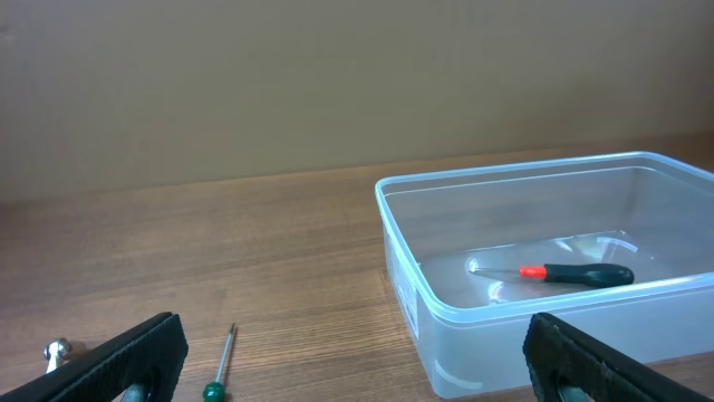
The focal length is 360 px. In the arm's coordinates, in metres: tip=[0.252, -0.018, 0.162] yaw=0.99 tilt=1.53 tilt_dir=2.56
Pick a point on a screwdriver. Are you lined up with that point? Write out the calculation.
Screwdriver: pixel (575, 274)
Spot straight below the gripper: below the picture
Error right in the picture ≈ 0.202 m
Error up in the picture ≈ 0.201 m
Picture right, in the arm's axes = (cos(yaw), sin(yaw)) = (cos(0.99), sin(0.99)) = (0.549, 0.836)
Picture up, in the arm's axes = (-sin(yaw), cos(yaw)) = (-0.836, 0.549)
Move = error right * picture right + error up * picture up = 0.202 * (0.549, 0.836) + 0.201 * (-0.836, 0.549) = (-0.057, 0.279) m
Target = tip + move = (0.252, -0.018) + (-0.057, 0.279) = (0.195, 0.261) m
Length of the move = sqrt((-0.057)^2 + 0.279^2) = 0.285 m
Lined up (within 0.02 m)? 0.285 >= 0.02, so no
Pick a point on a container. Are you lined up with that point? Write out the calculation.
Container: pixel (508, 313)
Spot straight below the gripper: below the picture
Error right in the picture ≈ 0.080 m
Error up in the picture ≈ 0.077 m
Picture right, in the arm's axes = (cos(yaw), sin(yaw)) = (cos(0.99), sin(0.99)) = (0.549, 0.836)
Picture up, in the arm's axes = (-sin(yaw), cos(yaw)) = (-0.836, 0.549)
Move = error right * picture right + error up * picture up = 0.080 * (0.549, 0.836) + 0.077 * (-0.836, 0.549) = (-0.020, 0.109) m
Target = tip + move = (0.252, -0.018) + (-0.020, 0.109) = (0.232, 0.091) m
Length of the move = sqrt((-0.020)^2 + 0.109^2) = 0.111 m
Lined up (within 0.02 m)? 0.111 >= 0.02, so no
